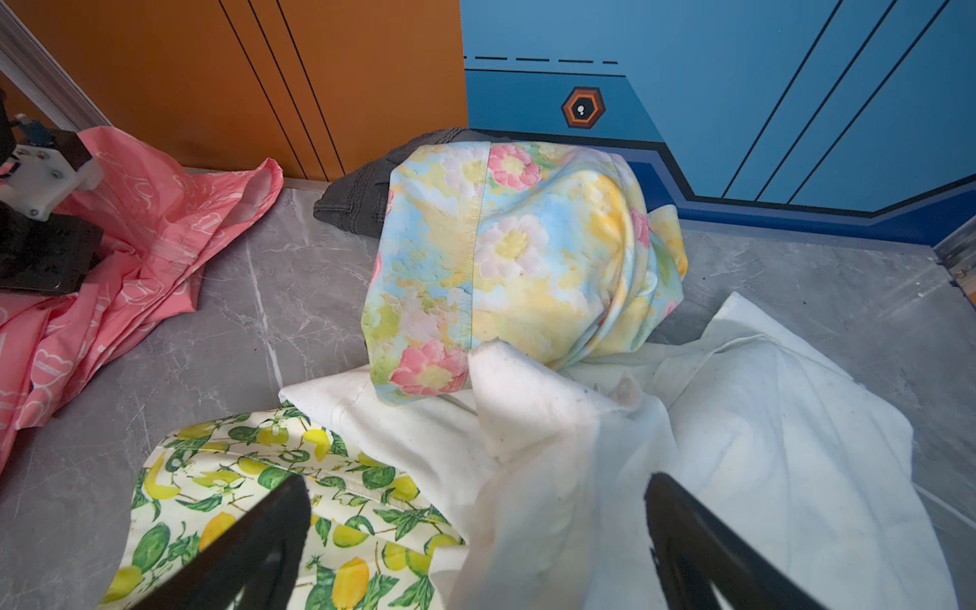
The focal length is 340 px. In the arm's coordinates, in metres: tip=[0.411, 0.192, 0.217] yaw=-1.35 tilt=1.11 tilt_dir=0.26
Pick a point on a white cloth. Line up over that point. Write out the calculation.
White cloth: pixel (849, 519)
Where the gripper would land: (479, 502)
Offset right in the image ≈ 0.219 m
Offset up in the image ≈ 0.005 m (measured parallel to the ground, though from here the point appears below the landing spot)
Image right, in the arm's axes = (cos(yaw), sin(yaw)) = (cos(-1.35), sin(-1.35)) = (0.219, -0.976)
Image up, in the arm's axes = (-sin(yaw), cos(yaw)) = (0.976, 0.219)
Move = offset right · image right + offset up · image up = 0.219 · (0.219, -0.976) + 0.005 · (0.976, 0.219) = (0.053, -0.213) m
New position = tip + move = (0.411, 0.192) + (0.053, -0.213) = (0.464, -0.021) m
Length of the move = √(0.053² + (-0.213)²) = 0.219 m
Lined up to begin with (within 0.02 m)? 0.219 ≥ 0.02, so no
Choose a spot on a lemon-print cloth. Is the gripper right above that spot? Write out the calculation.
Lemon-print cloth: pixel (215, 466)
Where the gripper would land: (479, 502)
Offset right in the image ≈ -0.174 m
Offset up in the image ≈ 0.034 m
Image right, in the arm's axes = (cos(yaw), sin(yaw)) = (cos(-1.35), sin(-1.35)) = (0.219, -0.976)
Image up, in the arm's axes = (-sin(yaw), cos(yaw)) = (0.976, 0.219)
Move = offset right · image right + offset up · image up = -0.174 · (0.219, -0.976) + 0.034 · (0.976, 0.219) = (-0.005, 0.177) m
New position = tip + move = (0.411, 0.192) + (-0.005, 0.177) = (0.406, 0.369) m
Length of the move = √((-0.005)² + 0.177²) = 0.177 m
Lined up (within 0.02 m)? 0.177 ≥ 0.02, so no
